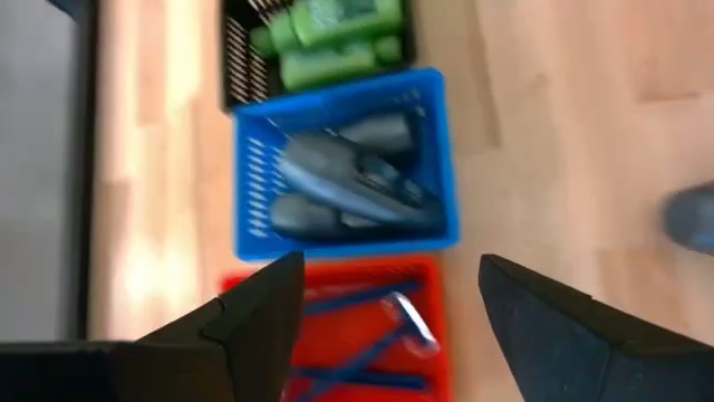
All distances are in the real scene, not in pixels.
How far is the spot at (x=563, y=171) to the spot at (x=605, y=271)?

Approximately 7.1cm

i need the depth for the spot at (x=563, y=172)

Approximately 24.7cm

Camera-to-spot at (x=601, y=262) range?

Approximately 23.3cm

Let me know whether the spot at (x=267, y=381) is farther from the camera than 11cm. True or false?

False

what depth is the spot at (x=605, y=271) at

Approximately 23.1cm

